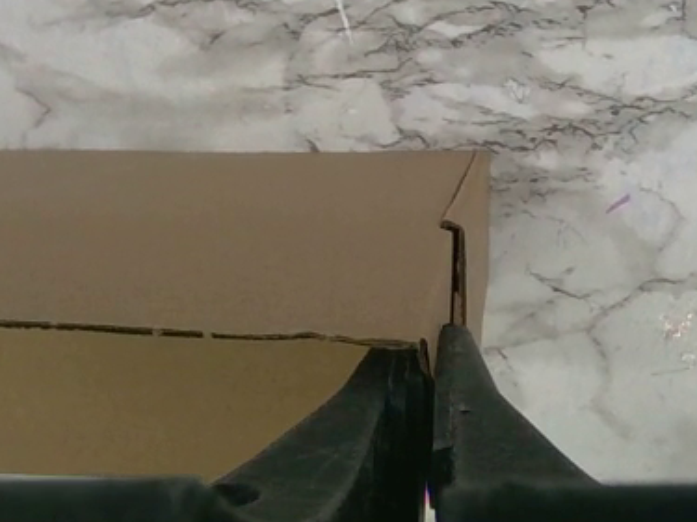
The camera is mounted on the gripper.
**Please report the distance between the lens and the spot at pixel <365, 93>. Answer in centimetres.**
34.7 cm

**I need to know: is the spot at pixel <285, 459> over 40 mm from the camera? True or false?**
True

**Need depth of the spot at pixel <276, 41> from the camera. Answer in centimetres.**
35.0 cm

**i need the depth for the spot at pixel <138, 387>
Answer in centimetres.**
17.4 cm

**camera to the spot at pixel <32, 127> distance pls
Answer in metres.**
0.380 m

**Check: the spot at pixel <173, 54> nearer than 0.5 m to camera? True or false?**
True

